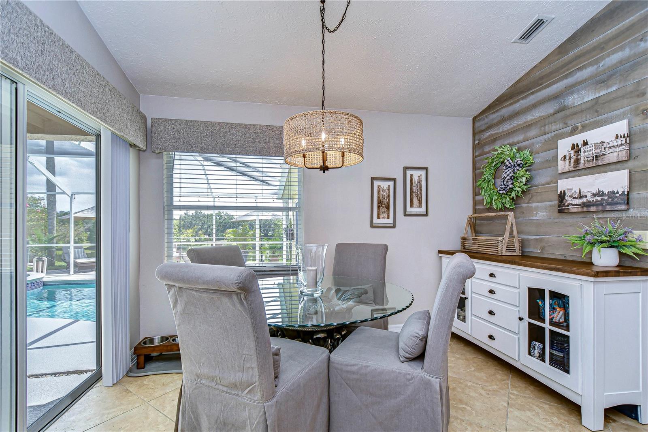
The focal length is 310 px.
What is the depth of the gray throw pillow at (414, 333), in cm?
155.3
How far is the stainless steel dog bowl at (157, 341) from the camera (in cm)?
279.5
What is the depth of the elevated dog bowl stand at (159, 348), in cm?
258.8
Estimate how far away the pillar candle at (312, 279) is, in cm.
210.0
